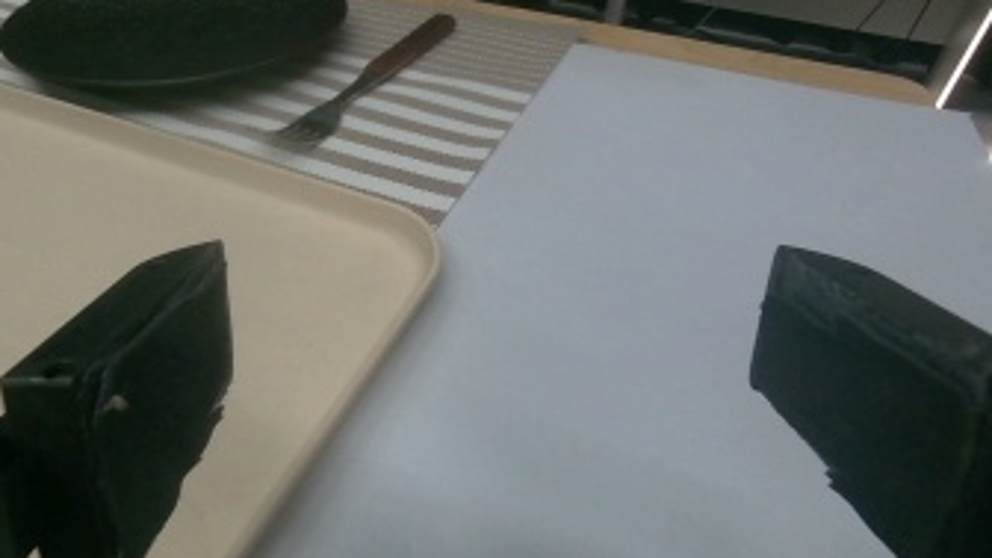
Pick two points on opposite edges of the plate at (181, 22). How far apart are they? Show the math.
True size ~ 20.6 cm
Edges: (0, 37), (347, 10)
Apparent size = sqrt((347 - 0)**2 + (37 - 10)**2) = 348 px
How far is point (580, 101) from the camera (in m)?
0.37
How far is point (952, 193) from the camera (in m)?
0.30
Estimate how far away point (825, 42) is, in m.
1.89
